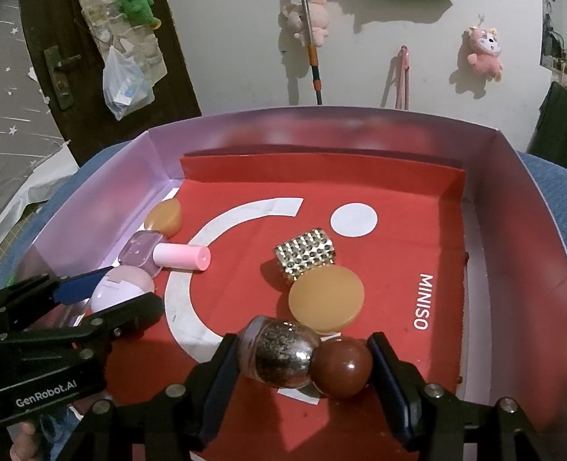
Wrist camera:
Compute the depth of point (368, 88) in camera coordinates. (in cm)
109.6 cm.

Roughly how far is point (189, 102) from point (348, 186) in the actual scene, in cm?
140.7 cm.

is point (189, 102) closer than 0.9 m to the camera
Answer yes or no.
No.

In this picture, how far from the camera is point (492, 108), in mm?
909 mm.

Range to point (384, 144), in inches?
7.0 in.

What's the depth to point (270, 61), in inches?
44.5 in.

